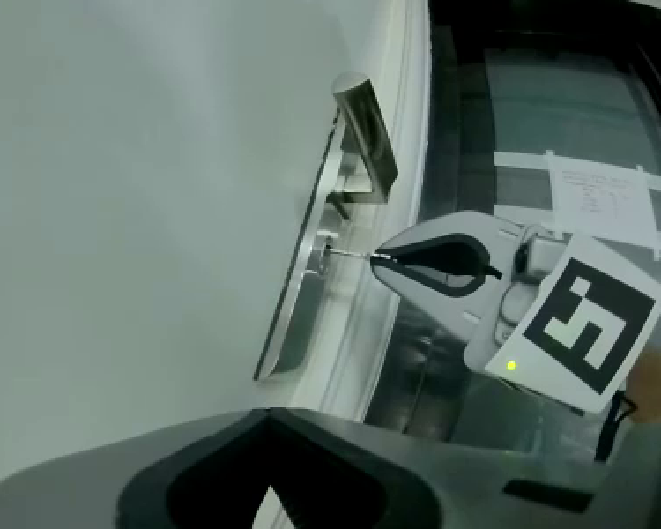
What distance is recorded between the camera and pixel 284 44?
185 millimetres

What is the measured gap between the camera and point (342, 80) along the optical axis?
0.158 metres

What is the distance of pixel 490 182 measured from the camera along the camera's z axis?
71.2 cm

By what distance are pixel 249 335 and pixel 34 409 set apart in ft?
0.487

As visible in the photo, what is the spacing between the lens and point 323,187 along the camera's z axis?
0.253 m

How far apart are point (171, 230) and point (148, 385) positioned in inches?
3.53

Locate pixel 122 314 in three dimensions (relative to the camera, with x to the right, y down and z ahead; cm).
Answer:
(-9.9, 2.4, 10.2)

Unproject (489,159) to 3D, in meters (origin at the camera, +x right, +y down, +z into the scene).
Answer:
(0.470, -0.302, 0.734)

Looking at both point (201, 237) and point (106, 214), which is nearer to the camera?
point (106, 214)

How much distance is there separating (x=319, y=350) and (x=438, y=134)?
0.712m

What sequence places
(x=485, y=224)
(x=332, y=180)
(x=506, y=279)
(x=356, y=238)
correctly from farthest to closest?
(x=356, y=238)
(x=332, y=180)
(x=485, y=224)
(x=506, y=279)

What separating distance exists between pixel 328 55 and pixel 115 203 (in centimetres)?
26.9

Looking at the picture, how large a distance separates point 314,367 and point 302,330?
2.27 inches

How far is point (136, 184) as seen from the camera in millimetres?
102

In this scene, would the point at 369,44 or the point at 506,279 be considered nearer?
the point at 506,279

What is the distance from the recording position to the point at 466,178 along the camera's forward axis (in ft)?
2.398

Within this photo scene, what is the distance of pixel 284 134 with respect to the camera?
20.1cm

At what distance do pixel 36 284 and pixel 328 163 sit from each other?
0.822 ft

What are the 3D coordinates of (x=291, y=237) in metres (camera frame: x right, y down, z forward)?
(-0.033, -0.024, 0.228)

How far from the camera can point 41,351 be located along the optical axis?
66 mm

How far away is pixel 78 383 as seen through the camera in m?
0.081

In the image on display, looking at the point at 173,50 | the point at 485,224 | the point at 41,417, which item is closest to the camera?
the point at 41,417

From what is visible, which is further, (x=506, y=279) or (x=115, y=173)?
(x=506, y=279)
